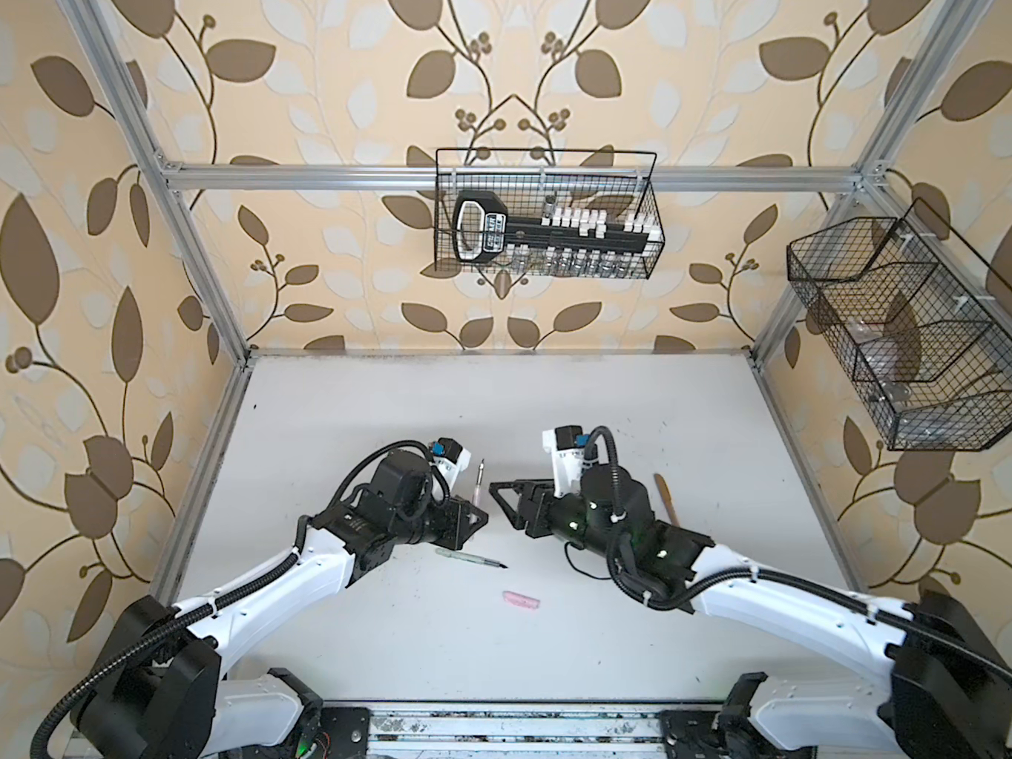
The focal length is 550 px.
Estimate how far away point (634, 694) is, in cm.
78.7
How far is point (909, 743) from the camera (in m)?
0.441
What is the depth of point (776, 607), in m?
0.499
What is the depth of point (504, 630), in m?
0.869
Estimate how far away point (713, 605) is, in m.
0.541
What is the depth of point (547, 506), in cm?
69.0
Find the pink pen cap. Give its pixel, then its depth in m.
(515, 597), 0.876 m
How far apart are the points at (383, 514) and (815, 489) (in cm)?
87.6
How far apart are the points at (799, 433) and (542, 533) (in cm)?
75.8
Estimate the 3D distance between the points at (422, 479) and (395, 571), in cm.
31.3
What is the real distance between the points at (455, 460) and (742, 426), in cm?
66.2
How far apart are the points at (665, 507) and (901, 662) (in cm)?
55.7
